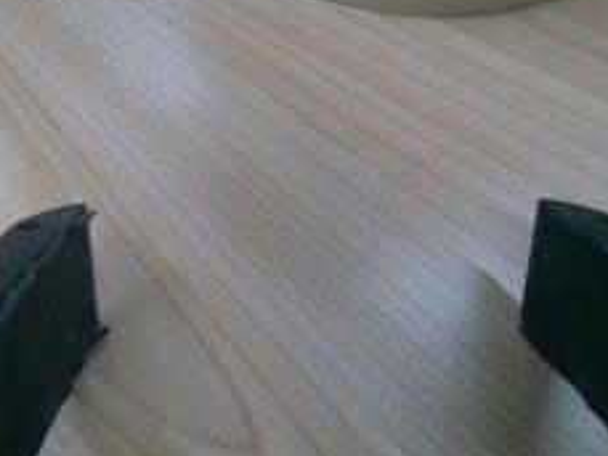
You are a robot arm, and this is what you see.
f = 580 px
[INFO] distance from camera to the surface at column 176, row 364: 9.9 cm
[INFO] far object the surface at column 73, row 369 vs the surface at column 314, row 72: the surface at column 314, row 72
[INFO] the surface at column 596, row 72 z-depth: 13.3 cm
[INFO] Euclidean distance the surface at column 176, row 364 to the surface at column 596, row 72: 11.1 cm
